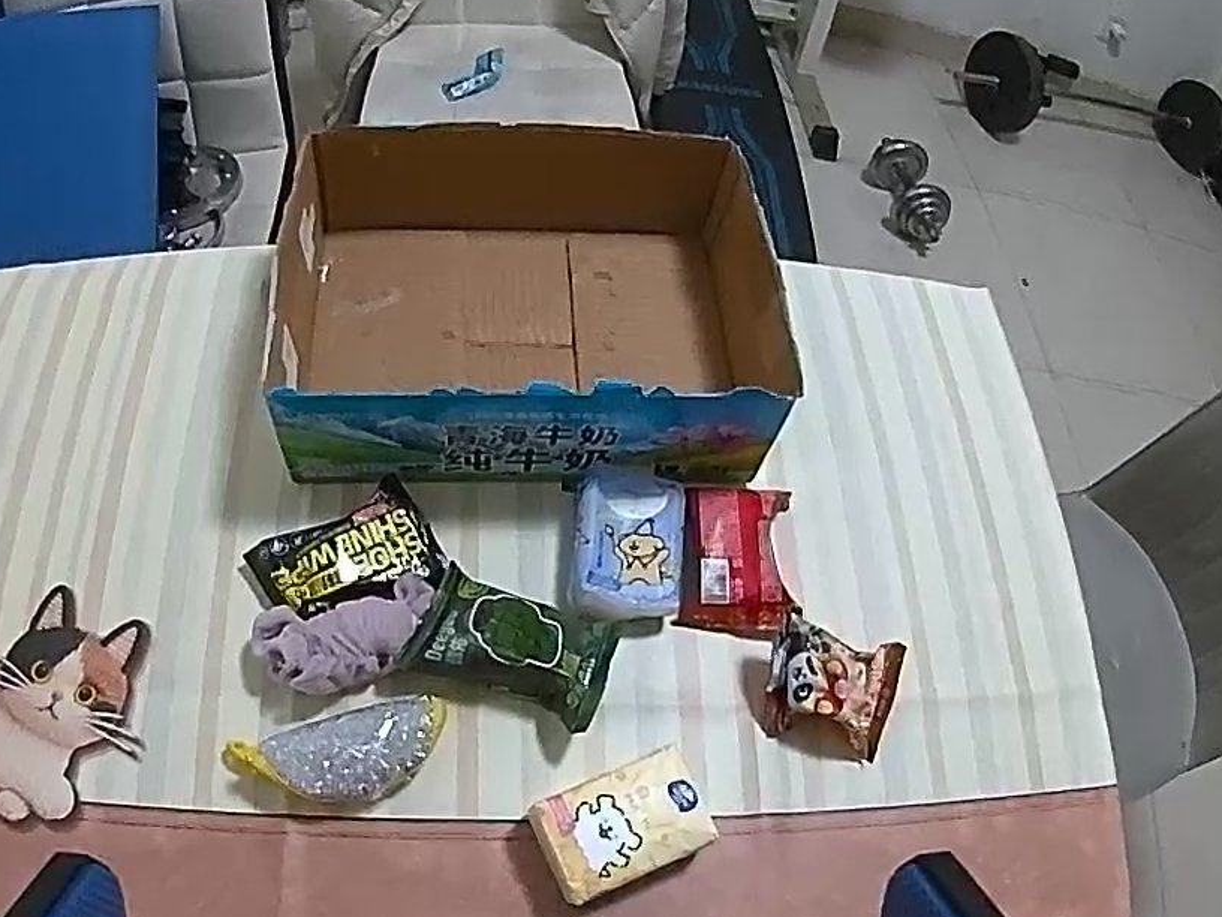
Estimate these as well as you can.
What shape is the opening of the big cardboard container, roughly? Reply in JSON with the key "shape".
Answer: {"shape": "rectangular"}
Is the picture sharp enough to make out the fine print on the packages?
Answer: No, the image is a bit soft, so only the larger lettering is readable.
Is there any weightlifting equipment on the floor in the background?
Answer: Yes, there is.
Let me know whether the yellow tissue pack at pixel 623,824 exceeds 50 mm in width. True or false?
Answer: true
